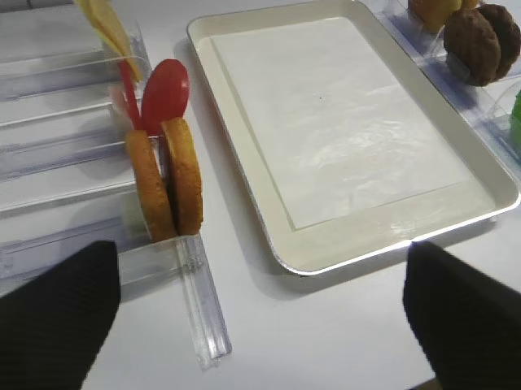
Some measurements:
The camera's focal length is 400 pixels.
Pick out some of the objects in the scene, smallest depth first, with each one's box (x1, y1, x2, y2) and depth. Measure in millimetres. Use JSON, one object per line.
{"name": "orange bread slice", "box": [163, 118, 203, 235], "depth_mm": 282}
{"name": "orange bread slice", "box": [125, 131, 177, 242], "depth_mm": 282}
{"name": "yellow cheese slice", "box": [76, 0, 142, 81], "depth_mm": 407}
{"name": "beige tray", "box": [188, 0, 519, 275], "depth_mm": 429}
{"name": "white paper sheet", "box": [212, 18, 471, 229], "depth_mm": 444}

